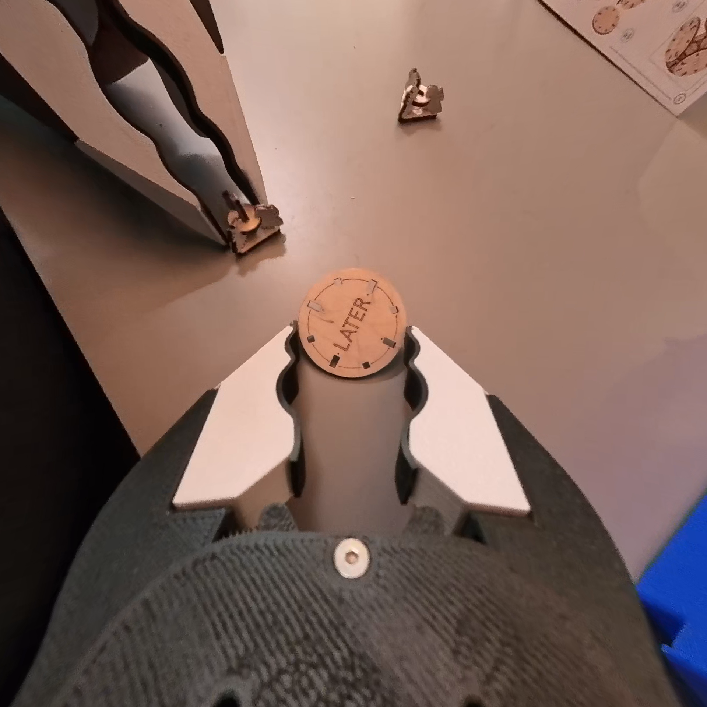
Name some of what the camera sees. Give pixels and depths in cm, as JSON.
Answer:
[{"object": "blue foam block", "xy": [673, 573], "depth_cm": 13.1}, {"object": "round wooden disc", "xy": [352, 329], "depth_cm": 14.5}, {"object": "printed diagram sheet", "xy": [650, 49], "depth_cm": 23.5}]

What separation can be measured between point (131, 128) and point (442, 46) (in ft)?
0.810

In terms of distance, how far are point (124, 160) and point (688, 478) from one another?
0.311 metres

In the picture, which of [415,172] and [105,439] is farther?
[415,172]

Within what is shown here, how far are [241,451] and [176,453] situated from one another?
0.016 m

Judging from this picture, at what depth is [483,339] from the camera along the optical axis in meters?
0.167

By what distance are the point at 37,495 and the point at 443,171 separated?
278mm

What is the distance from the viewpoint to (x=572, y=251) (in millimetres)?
191

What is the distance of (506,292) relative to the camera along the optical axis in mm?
177

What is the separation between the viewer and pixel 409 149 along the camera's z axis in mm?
200

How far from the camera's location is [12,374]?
0.132 meters

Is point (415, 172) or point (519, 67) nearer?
point (415, 172)

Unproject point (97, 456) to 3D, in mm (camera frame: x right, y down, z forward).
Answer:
(-123, 49, 142)

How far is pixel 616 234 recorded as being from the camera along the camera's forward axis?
0.199m

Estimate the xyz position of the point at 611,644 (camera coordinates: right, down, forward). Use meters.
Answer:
(0.038, 0.043, 0.044)

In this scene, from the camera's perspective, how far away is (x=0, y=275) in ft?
0.478

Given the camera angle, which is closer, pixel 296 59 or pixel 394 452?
pixel 394 452

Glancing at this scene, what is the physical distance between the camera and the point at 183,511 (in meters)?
0.061
